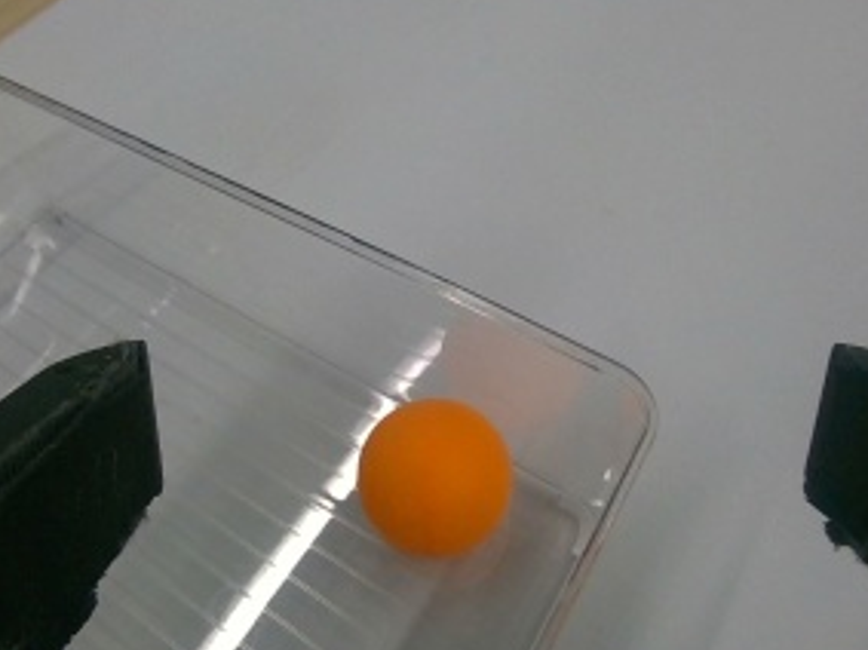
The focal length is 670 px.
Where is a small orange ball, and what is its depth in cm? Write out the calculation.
Position in the image: (434, 458)
Endpoints: (435, 400), (435, 556)
Apparent size = 556 - 400 = 156 px
Physical size ≈ 3.8 cm
Depth = focal length * physical size / apparent size = 670 * 3.8 / 156 = 16.3 cm
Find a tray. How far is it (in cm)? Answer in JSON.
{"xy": [1, 237], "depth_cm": 27.8}
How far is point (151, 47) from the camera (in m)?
0.34
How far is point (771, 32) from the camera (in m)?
0.30
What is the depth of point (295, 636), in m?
0.18
